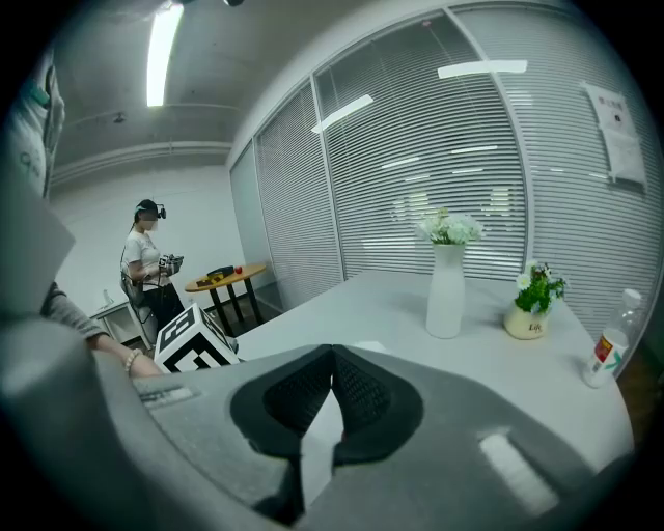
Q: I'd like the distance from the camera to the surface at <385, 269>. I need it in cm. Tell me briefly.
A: 97 cm or so.
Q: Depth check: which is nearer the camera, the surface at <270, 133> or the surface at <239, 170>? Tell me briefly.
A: The closer one is the surface at <270, 133>.
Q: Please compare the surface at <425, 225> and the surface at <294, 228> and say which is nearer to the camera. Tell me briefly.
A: The surface at <425, 225> is closer to the camera.
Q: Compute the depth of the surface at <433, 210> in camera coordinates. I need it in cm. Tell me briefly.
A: The depth is 70 cm.
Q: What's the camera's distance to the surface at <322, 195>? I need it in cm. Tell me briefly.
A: It's roughly 112 cm from the lens.
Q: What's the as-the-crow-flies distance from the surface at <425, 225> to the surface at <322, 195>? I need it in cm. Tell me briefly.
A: I get 96 cm.
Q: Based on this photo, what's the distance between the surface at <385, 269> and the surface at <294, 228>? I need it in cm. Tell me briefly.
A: Around 93 cm, point to point.
